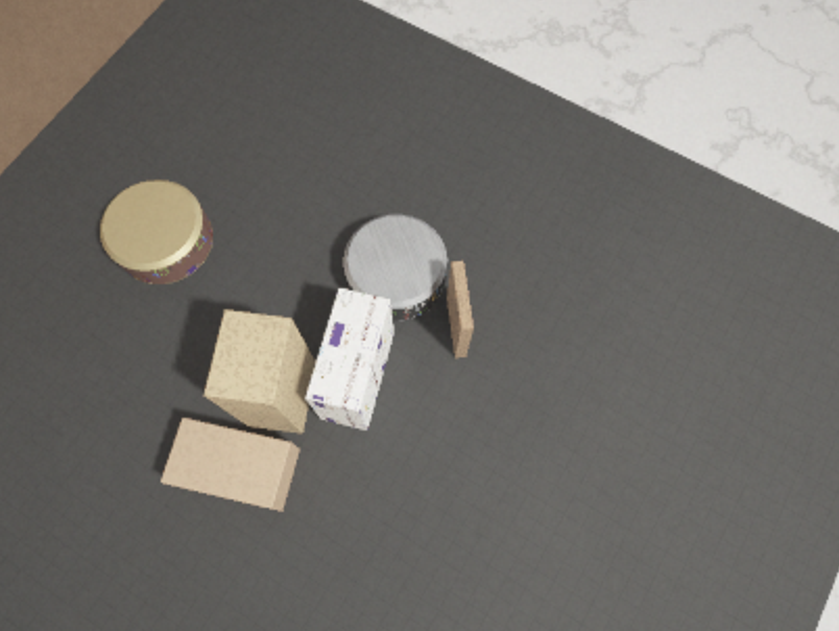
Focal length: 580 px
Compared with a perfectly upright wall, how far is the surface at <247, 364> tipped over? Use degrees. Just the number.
90

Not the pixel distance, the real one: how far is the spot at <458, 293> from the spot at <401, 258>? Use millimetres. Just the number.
72

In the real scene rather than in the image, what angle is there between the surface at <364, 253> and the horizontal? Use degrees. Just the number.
0

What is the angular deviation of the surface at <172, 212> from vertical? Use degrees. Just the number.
90

